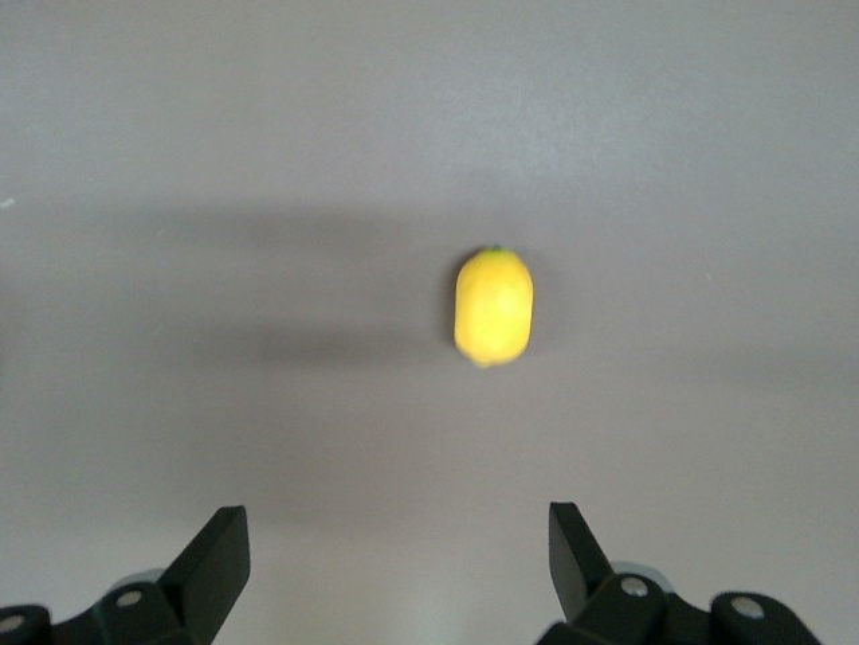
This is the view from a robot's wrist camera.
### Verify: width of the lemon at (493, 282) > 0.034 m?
Yes

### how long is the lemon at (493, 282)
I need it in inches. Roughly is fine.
3 in

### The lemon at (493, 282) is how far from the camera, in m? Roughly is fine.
0.36 m

